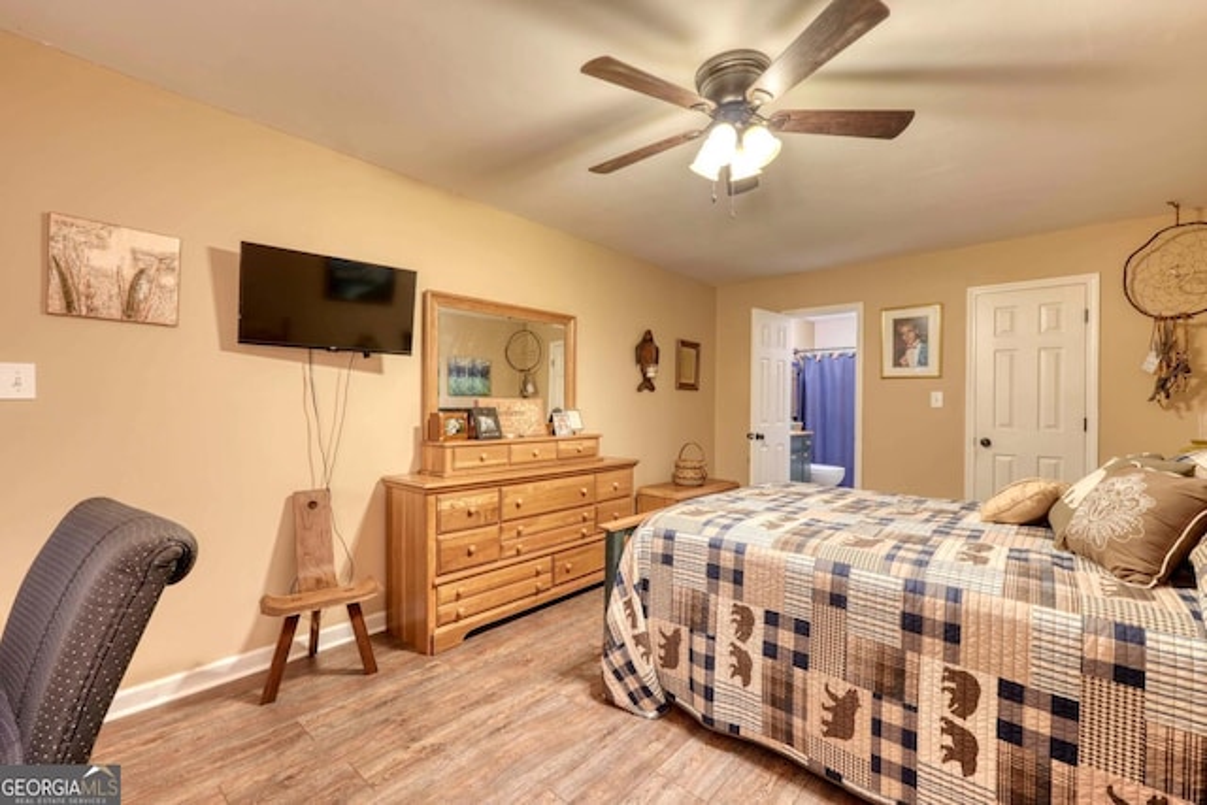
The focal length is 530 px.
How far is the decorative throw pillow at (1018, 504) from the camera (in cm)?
204.7
